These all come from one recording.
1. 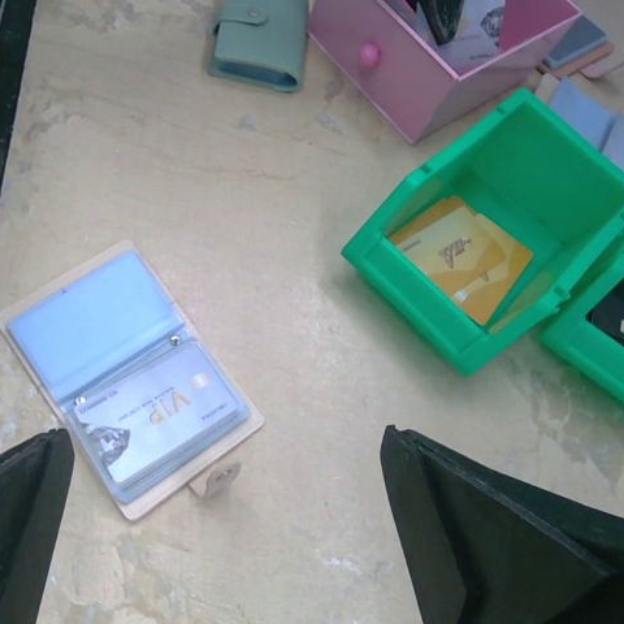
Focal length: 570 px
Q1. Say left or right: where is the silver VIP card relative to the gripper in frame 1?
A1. left

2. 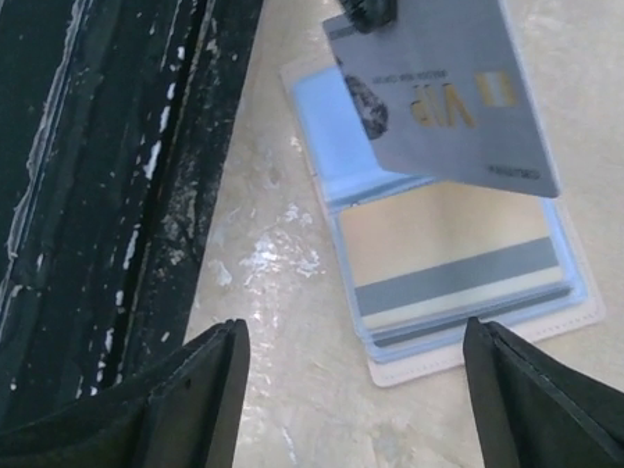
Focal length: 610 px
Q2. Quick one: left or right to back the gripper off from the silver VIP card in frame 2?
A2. left

